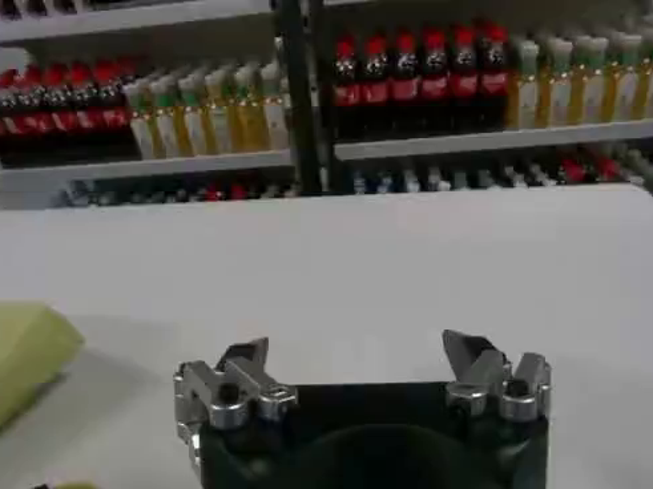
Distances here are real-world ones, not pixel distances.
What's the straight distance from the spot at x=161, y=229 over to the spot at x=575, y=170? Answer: About 100.8 cm.
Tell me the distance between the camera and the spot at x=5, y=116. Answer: About 122.5 cm.
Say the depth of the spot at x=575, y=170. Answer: About 110.3 cm.
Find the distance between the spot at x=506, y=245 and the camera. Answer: About 48.1 cm.
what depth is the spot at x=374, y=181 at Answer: About 132.3 cm.
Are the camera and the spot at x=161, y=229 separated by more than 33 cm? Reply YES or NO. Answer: YES.
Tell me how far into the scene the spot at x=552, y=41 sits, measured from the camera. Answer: About 101.5 cm.
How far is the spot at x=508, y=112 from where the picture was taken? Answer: About 108.1 cm.
